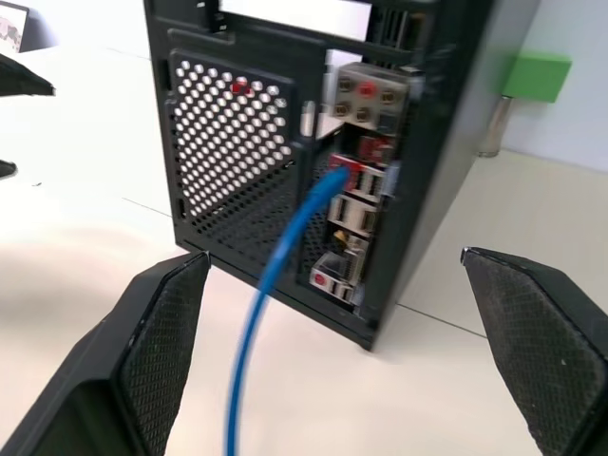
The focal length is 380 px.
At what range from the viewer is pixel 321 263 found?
25.1 cm

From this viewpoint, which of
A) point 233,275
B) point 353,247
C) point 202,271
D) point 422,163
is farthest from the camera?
point 233,275

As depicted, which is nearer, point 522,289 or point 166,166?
point 522,289

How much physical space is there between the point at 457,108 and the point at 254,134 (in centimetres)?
11.3

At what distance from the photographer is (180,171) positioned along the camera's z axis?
277mm

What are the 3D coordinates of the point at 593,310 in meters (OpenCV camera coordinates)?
(0.053, 0.015, 0.067)

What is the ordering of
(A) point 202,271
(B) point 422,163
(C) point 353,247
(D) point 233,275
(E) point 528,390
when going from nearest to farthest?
(E) point 528,390
(A) point 202,271
(B) point 422,163
(C) point 353,247
(D) point 233,275

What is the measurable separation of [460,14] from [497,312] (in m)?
0.112

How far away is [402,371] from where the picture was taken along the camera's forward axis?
0.252m

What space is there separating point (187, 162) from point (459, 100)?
182 millimetres

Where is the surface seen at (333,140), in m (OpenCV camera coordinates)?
(0.018, -0.047, 0.199)

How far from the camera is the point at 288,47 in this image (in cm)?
18.1

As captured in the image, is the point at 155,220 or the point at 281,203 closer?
the point at 281,203

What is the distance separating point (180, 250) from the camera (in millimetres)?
328

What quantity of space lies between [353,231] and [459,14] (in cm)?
12.1

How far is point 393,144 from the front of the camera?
18.3 centimetres

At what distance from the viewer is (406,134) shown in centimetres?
17.7

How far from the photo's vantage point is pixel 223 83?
211mm

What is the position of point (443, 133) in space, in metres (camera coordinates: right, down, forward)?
(0.063, -0.042, 0.164)

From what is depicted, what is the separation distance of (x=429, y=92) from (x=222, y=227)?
17.7 centimetres

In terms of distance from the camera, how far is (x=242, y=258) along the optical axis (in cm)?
28.8

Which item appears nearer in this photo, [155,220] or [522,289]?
[522,289]

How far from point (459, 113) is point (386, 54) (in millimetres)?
41
